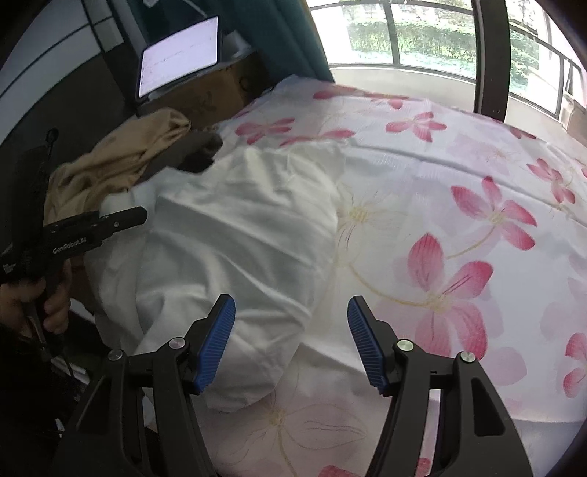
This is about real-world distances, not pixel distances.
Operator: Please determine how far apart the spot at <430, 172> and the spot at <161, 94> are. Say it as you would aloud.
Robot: fifty-three centimetres
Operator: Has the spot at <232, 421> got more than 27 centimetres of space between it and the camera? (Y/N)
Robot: N
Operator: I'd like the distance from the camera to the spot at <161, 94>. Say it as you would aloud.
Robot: thirty-six centimetres
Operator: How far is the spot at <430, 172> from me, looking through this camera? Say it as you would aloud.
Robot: twenty-one centimetres
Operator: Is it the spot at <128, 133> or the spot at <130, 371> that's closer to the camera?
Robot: the spot at <130, 371>
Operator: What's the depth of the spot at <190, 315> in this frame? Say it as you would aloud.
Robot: twelve centimetres
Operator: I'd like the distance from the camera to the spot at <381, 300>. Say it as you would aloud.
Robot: fifteen centimetres
